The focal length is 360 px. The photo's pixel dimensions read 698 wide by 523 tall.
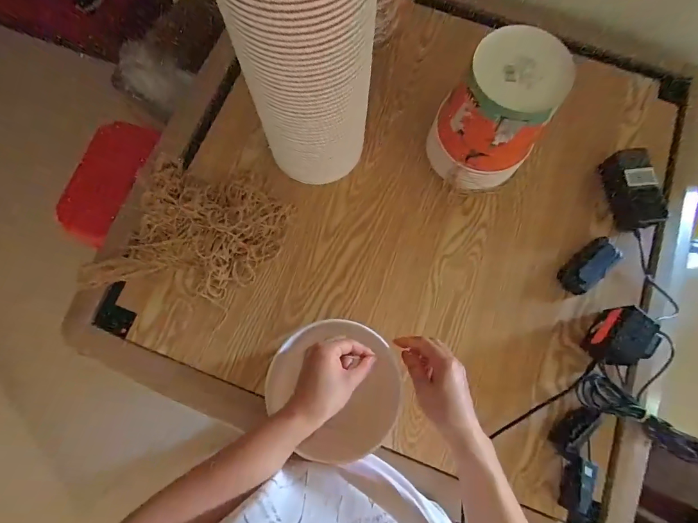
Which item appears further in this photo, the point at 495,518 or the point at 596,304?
the point at 596,304

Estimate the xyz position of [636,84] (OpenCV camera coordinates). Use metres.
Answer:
(0.556, -0.343, 0.699)

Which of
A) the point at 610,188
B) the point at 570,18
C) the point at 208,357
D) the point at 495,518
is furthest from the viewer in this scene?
the point at 570,18

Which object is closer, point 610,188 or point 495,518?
point 495,518

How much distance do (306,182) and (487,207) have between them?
1.055ft

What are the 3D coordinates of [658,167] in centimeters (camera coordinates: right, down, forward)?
(56.5, -17.1, 66.0)

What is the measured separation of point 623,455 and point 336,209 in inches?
23.19

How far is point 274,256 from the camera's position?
596mm

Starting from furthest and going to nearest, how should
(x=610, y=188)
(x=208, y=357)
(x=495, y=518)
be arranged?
(x=610, y=188) → (x=208, y=357) → (x=495, y=518)

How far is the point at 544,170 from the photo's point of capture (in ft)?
2.175

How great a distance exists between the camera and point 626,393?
55.3cm

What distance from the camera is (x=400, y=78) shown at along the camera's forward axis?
0.698 meters

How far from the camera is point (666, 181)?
2.164 feet

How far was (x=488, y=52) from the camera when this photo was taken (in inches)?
18.25

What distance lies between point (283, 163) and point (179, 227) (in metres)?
0.197

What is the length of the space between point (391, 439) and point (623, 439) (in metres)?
0.352

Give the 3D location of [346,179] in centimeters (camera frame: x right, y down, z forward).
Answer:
(-0.4, -14.6, 64.4)

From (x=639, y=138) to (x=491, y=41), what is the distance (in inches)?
16.32

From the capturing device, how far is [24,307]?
0.568 meters

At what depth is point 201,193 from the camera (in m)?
0.592

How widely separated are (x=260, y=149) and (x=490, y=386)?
1.813 ft

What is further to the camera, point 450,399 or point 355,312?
point 355,312

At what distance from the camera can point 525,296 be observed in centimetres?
60.8
